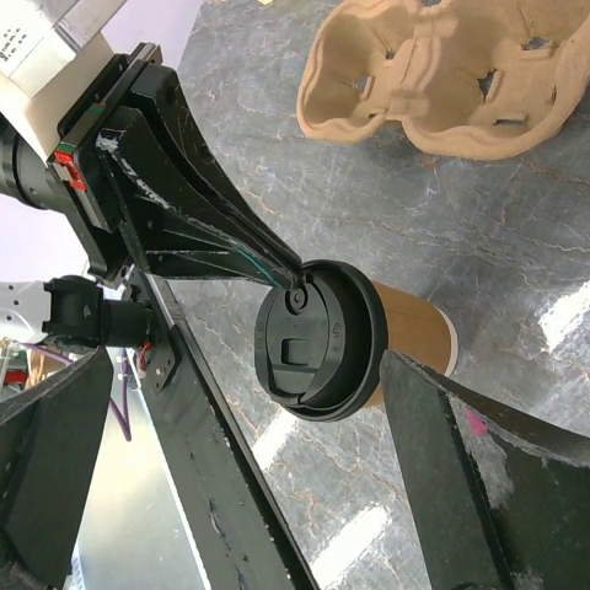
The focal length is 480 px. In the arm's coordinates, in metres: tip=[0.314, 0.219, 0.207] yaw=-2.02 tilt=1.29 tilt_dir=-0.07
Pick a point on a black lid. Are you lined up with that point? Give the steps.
Black lid: at (321, 334)
Where the gripper would land if lowered straight down: (523, 382)
Offset right in the picture ≈ -0.049 m
Offset up in the picture ≈ 0.023 m
Picture right, in the arm's axes = (cos(yaw), sin(yaw)) = (cos(-2.02), sin(-2.02)) = (-0.434, -0.901)
Picture up, in the arm's axes = (-sin(yaw), cos(yaw)) = (0.901, -0.434)
Move = offset right × picture right + offset up × picture up = -0.049 × (-0.434, -0.901) + 0.023 × (0.901, -0.434) = (0.042, 0.034) m
New position = tip + move = (0.314, 0.219) + (0.042, 0.034) = (0.356, 0.253) m
Distance to move = √(0.042² + 0.034²) = 0.054 m
Lined up (within 0.02 m)? 0.054 ≥ 0.02, so no
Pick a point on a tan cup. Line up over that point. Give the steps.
Tan cup: at (422, 332)
Where the gripper would land if lowered straight down: (523, 382)
Offset right in the picture ≈ -0.032 m
Offset up in the picture ≈ 0.028 m
Picture right, in the arm's axes = (cos(yaw), sin(yaw)) = (cos(-2.02), sin(-2.02)) = (-0.434, -0.901)
Picture up, in the arm's axes = (-sin(yaw), cos(yaw)) = (0.901, -0.434)
Move = offset right × picture right + offset up × picture up = -0.032 × (-0.434, -0.901) + 0.028 × (0.901, -0.434) = (0.039, 0.017) m
New position = tip + move = (0.314, 0.219) + (0.039, 0.017) = (0.353, 0.236) m
Distance to move = √(0.039² + 0.017²) = 0.043 m
Lined up to begin with (within 0.02 m)? 0.043 ≥ 0.02, so no
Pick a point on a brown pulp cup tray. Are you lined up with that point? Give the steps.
Brown pulp cup tray: at (482, 79)
Where the gripper would land if lowered straight down: (523, 382)
Offset right in the picture ≈ 0.005 m (as if seen from straight overhead; perspective puts the point's pixel left of the landing spot)
Offset up in the picture ≈ 0.188 m
Picture right, in the arm's axes = (cos(yaw), sin(yaw)) = (cos(-2.02), sin(-2.02)) = (-0.434, -0.901)
Picture up, in the arm's axes = (-sin(yaw), cos(yaw)) = (0.901, -0.434)
Move = offset right × picture right + offset up × picture up = 0.005 × (-0.434, -0.901) + 0.188 × (0.901, -0.434) = (0.167, -0.086) m
New position = tip + move = (0.314, 0.219) + (0.167, -0.086) = (0.481, 0.133) m
Distance to move = √(0.167² + (-0.086)²) = 0.188 m
Lined up (within 0.02 m)? 0.188 ≥ 0.02, so no
